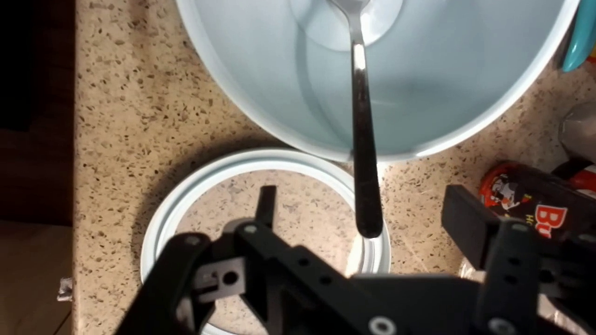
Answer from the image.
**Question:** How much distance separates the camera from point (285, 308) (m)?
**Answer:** 0.101 m

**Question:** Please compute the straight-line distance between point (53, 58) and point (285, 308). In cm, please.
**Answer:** 119.5 cm

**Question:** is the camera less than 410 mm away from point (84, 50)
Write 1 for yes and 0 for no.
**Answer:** 1

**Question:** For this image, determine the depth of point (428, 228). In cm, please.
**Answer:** 28.4 cm

